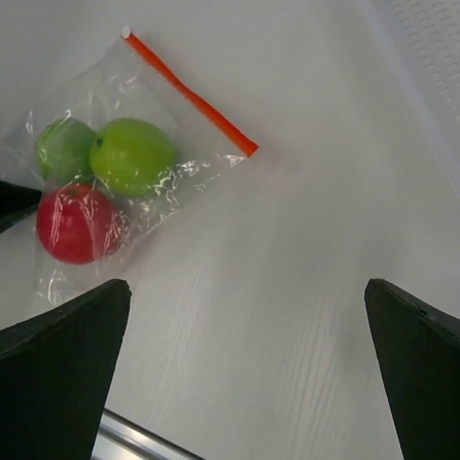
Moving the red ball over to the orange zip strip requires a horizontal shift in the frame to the right.
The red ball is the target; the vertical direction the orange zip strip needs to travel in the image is down.
